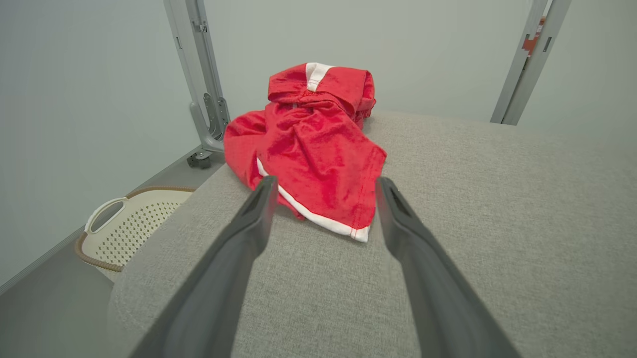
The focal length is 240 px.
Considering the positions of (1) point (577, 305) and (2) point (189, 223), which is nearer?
(1) point (577, 305)

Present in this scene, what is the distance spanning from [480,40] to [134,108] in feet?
3.286

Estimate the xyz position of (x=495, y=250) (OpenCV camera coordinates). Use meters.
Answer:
(0.164, 0.073, 0.218)

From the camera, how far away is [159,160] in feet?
2.704

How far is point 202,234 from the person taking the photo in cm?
25.3

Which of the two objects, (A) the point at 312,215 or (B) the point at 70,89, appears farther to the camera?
(B) the point at 70,89

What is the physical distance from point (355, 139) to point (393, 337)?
0.219 m

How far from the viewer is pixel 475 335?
5.2cm

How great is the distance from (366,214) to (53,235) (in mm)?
793

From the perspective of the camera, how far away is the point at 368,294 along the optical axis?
0.648 feet

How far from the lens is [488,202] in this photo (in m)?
0.264

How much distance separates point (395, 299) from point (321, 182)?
0.140 meters

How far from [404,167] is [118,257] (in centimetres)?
73.5

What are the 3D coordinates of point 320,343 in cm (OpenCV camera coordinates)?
(0.2, 12.9, 17.7)

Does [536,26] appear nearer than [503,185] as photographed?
No

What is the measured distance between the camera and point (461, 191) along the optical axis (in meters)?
0.278

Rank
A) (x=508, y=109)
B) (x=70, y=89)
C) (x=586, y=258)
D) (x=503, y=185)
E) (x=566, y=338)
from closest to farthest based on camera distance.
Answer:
(x=566, y=338), (x=586, y=258), (x=503, y=185), (x=70, y=89), (x=508, y=109)

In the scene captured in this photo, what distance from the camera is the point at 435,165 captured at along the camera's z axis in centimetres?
32.1

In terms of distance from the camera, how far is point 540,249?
0.706 ft

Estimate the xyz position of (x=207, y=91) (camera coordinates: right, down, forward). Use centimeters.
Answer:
(-44.0, -31.6, 95.9)

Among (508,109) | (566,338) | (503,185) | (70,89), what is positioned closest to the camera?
(566,338)

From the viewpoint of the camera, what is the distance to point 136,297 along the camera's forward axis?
0.690ft
